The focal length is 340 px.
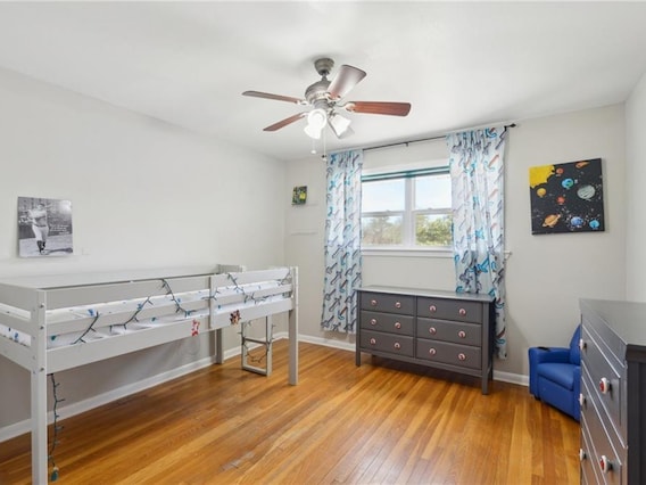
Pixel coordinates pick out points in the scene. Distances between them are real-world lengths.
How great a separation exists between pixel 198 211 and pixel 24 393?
1.94m

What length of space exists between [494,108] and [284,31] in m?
1.95

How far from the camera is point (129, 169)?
280 cm

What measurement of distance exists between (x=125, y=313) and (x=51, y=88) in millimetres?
1719

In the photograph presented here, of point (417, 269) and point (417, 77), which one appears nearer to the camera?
point (417, 77)

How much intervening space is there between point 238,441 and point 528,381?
258 centimetres

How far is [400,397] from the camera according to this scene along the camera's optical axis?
283 centimetres

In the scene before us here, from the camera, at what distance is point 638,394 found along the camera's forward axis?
2.78ft

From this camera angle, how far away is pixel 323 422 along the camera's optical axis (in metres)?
2.40

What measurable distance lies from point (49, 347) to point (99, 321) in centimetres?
24

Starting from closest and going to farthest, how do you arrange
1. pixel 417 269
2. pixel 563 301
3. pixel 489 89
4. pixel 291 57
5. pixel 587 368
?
pixel 587 368 < pixel 291 57 < pixel 489 89 < pixel 563 301 < pixel 417 269

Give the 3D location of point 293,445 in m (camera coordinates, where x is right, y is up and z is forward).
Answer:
(-0.18, -1.26, 2.12)

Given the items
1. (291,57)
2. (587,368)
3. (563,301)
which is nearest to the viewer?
(587,368)

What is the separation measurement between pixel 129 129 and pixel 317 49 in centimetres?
180

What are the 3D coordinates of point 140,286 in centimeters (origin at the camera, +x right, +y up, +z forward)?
(-110, -26, 201)

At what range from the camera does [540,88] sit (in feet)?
8.26

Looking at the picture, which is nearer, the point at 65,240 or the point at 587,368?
the point at 587,368

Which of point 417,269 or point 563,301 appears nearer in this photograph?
point 563,301

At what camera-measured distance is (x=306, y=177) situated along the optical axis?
4.40m

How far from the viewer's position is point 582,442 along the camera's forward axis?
5.03 feet

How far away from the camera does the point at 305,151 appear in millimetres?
4166

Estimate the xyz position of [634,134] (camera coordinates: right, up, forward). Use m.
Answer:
(2.24, 0.78, 2.56)

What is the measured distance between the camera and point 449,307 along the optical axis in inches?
122
